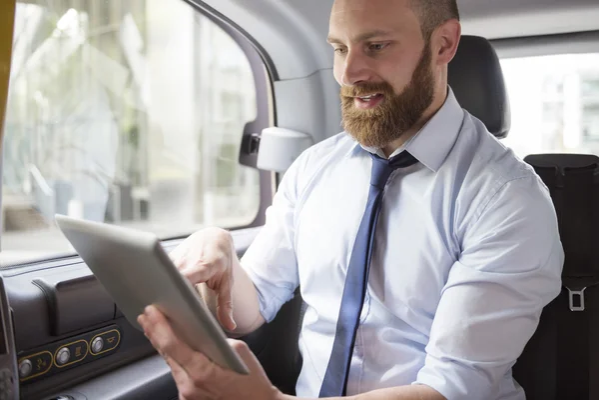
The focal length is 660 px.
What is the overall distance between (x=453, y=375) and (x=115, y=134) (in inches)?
83.5

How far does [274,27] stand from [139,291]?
1321 millimetres

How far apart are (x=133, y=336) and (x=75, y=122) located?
170 cm

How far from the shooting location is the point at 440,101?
1558 millimetres

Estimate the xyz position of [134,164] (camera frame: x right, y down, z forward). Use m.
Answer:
(-1.07, -0.23, 4.27)

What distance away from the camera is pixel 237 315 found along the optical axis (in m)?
1.64

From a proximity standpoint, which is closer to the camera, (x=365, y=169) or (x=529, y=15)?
(x=365, y=169)

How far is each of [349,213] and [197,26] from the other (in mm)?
1297

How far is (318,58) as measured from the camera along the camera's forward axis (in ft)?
7.45

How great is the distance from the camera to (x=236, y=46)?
2.39 m

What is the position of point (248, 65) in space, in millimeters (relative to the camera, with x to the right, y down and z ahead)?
(-192, -503, 2463)

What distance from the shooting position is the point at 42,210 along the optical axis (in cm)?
206

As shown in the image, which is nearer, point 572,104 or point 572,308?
point 572,308

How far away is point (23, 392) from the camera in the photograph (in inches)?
53.9

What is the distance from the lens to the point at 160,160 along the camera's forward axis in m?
5.03

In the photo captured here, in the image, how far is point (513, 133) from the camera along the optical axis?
2.18 meters

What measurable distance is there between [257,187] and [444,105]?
1176 mm

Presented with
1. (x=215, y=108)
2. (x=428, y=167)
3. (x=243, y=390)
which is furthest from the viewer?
(x=215, y=108)

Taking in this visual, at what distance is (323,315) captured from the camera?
62.2 inches

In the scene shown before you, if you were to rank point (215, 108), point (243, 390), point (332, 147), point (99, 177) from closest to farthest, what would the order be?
point (243, 390)
point (332, 147)
point (99, 177)
point (215, 108)

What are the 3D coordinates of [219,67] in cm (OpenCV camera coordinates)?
(-44, -72, 356)

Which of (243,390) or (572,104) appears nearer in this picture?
(243,390)

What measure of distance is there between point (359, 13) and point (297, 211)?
1.74ft
